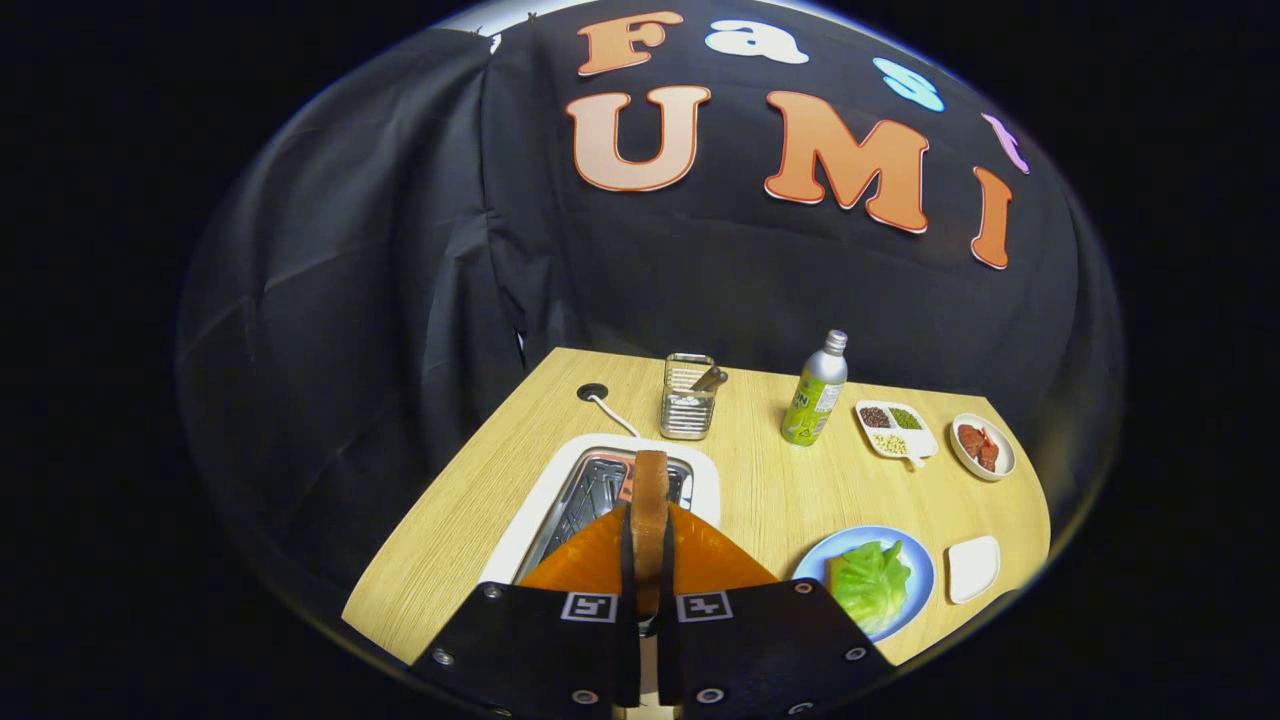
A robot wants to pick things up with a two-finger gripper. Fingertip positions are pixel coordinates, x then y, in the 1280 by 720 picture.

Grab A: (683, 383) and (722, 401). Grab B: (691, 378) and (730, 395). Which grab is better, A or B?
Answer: B

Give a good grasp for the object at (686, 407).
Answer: [[688, 374], [738, 394]]

